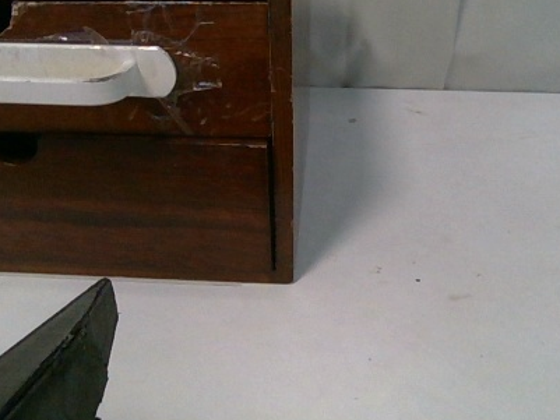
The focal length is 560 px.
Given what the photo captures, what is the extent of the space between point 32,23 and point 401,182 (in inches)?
12.95

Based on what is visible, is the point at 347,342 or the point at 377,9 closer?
the point at 347,342

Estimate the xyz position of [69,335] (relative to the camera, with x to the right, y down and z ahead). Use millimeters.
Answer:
(-31, 18, 84)

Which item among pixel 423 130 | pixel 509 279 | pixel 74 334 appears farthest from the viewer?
pixel 423 130

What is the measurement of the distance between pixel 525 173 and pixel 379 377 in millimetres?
278

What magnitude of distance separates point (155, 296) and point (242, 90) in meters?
0.163

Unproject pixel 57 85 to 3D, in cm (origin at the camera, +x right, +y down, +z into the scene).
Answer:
(-11.3, -6.4, 28.1)

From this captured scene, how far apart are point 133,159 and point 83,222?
6.6 centimetres

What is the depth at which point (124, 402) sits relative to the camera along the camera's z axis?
12.75 inches

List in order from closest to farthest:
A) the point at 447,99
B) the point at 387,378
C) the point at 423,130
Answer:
the point at 387,378 → the point at 423,130 → the point at 447,99

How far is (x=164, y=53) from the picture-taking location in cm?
29.7

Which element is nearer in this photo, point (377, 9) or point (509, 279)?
point (509, 279)

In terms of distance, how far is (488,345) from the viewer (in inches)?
13.81

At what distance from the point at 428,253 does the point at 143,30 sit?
0.261 meters

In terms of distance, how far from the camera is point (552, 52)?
1.979 feet

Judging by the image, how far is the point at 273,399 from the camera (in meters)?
0.323

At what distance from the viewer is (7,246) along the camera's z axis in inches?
15.44

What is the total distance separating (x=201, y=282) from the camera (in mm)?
399

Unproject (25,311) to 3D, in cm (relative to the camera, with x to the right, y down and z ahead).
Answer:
(-17.1, 6.8, 38.0)

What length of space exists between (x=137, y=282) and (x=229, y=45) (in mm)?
190

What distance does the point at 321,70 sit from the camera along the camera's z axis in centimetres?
64.8

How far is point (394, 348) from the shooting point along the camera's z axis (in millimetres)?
351

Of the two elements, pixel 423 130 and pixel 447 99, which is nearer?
pixel 423 130
